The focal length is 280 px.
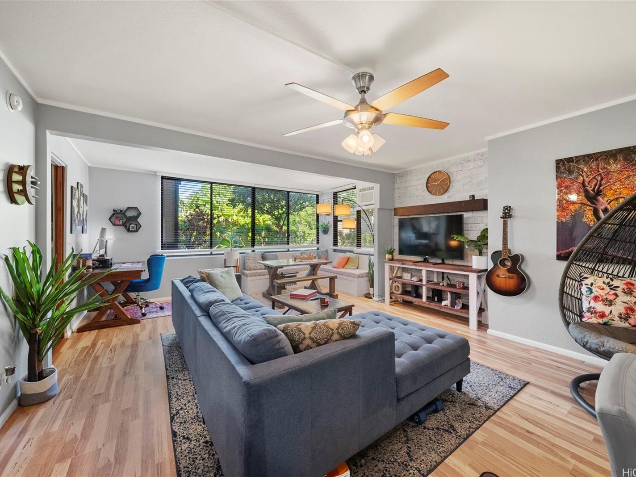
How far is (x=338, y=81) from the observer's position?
2.24 metres

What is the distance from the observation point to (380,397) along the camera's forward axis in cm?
159

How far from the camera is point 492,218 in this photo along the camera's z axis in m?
3.46

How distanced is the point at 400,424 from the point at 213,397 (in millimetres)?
1255

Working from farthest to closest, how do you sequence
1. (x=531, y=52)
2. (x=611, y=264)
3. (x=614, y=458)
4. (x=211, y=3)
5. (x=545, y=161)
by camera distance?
(x=545, y=161) > (x=611, y=264) > (x=531, y=52) > (x=211, y=3) > (x=614, y=458)

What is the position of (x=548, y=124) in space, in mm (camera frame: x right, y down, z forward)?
(2510, -1236, 2939)

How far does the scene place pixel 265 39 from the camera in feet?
5.87

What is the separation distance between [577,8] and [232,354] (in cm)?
260

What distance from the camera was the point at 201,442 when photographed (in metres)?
1.78

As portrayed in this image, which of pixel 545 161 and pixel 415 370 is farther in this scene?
pixel 545 161

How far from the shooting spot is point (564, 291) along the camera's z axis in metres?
2.44

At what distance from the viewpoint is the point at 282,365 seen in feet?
4.25

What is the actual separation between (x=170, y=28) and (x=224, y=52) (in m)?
0.32

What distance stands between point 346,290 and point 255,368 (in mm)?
4914

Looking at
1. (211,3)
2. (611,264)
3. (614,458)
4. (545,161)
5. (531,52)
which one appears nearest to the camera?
(614,458)

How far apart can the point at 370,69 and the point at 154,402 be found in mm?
2971

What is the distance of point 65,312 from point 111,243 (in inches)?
136

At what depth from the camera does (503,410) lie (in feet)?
6.52

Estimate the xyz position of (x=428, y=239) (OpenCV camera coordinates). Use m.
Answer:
(1.87, 0.01, 4.65)

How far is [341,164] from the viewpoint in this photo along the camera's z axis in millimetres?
4716

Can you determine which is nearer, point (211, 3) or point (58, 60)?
point (211, 3)

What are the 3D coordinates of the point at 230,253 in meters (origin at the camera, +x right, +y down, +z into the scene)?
(-1.87, 0.32, 6.17)

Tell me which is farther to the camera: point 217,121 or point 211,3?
point 217,121
